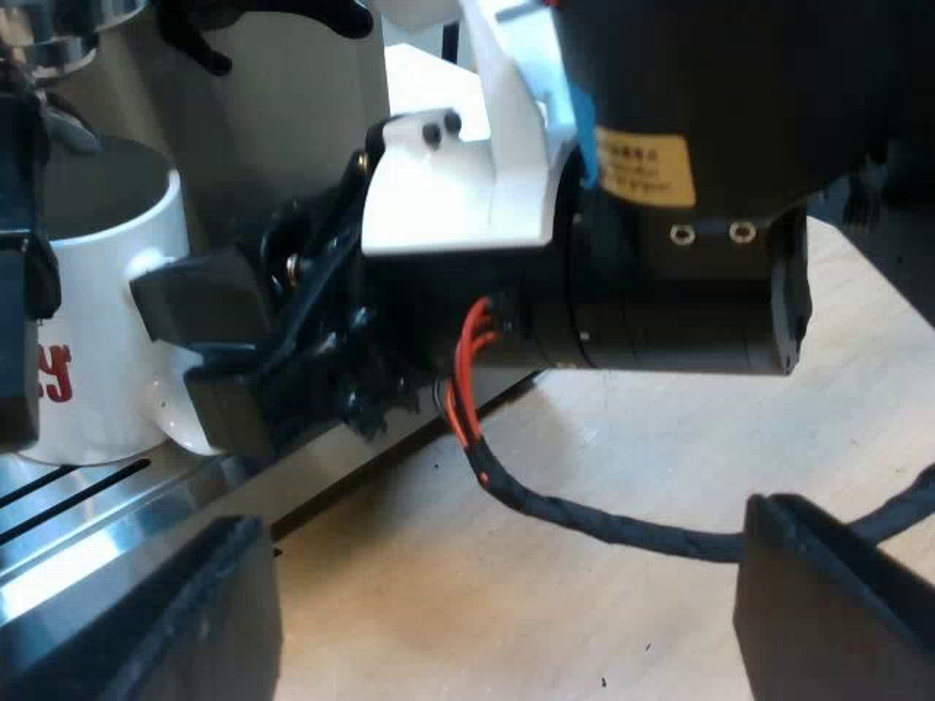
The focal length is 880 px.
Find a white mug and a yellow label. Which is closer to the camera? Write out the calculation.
White mug: at (111, 390), depth ≈ 31.9 cm
Yellow label: at (645, 167), depth ≈ 17.3 cm
Depths: 17.3 < 31.9
Answer: yellow label
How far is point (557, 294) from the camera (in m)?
0.212
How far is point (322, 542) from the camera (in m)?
0.378
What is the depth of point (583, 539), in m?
0.394
